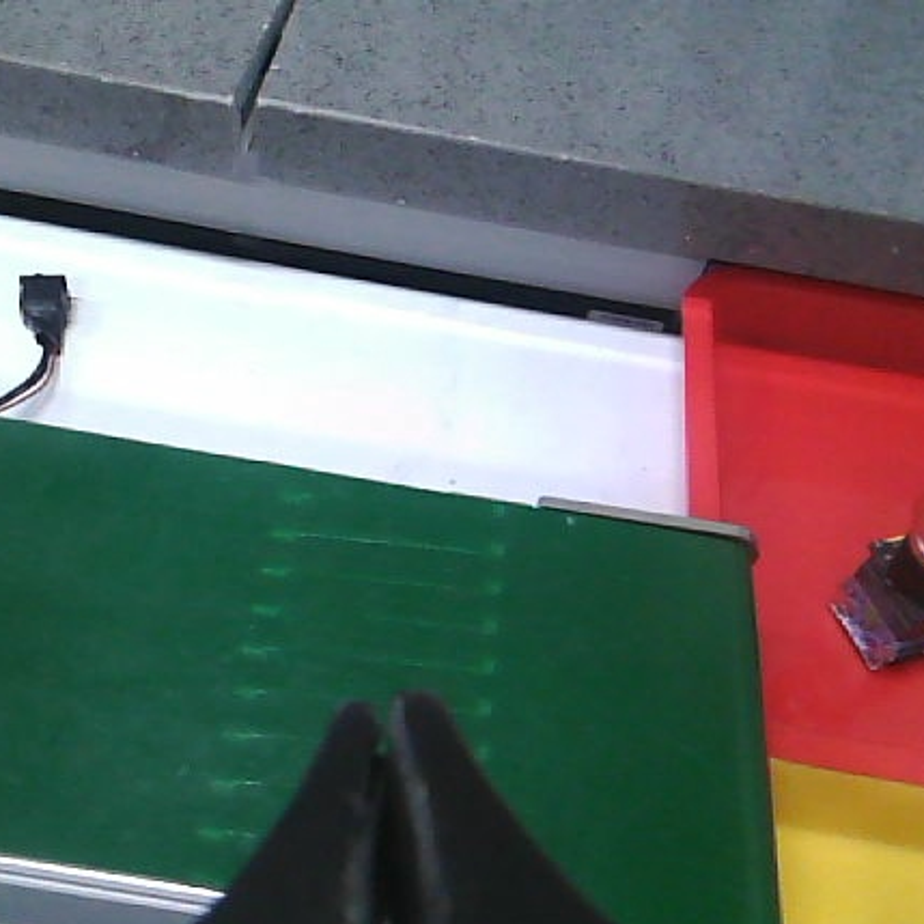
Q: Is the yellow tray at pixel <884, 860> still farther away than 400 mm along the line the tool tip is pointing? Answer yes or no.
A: no
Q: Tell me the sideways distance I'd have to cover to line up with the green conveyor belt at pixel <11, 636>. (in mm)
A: 119 left
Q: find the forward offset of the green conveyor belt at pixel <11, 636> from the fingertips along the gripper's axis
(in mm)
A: 196
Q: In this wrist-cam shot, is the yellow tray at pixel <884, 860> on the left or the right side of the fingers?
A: right
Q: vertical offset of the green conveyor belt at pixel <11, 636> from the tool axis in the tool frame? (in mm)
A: 87 down
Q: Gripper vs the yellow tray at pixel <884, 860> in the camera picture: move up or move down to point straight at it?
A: down
